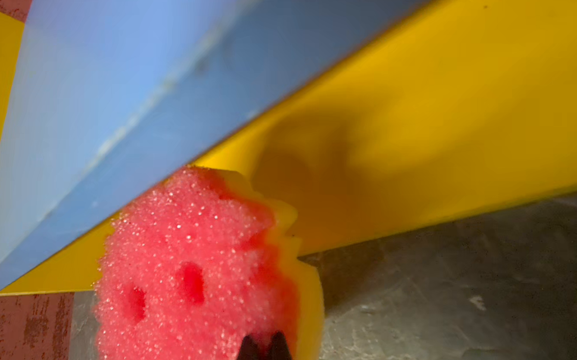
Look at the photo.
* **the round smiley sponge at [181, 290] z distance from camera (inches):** 4.1
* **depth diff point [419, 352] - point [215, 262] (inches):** 1.7
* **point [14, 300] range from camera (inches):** 16.5
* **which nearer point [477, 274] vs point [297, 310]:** point [297, 310]
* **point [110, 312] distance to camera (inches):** 4.7
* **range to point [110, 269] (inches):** 4.7
